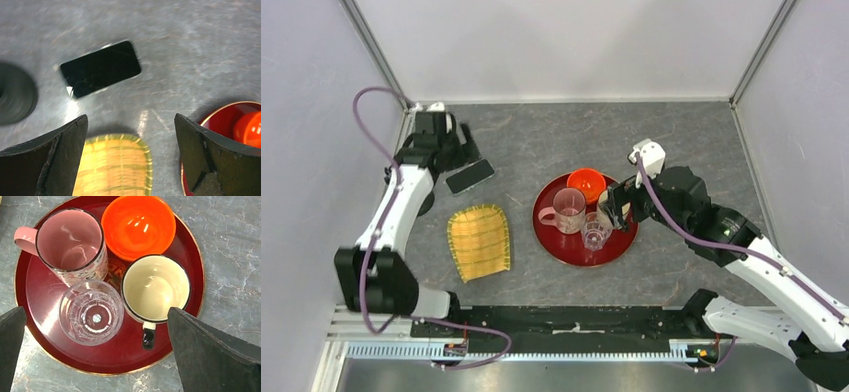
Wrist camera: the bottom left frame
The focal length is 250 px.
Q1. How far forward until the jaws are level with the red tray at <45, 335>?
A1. 11.0 centimeters

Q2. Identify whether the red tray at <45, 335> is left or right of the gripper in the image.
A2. left

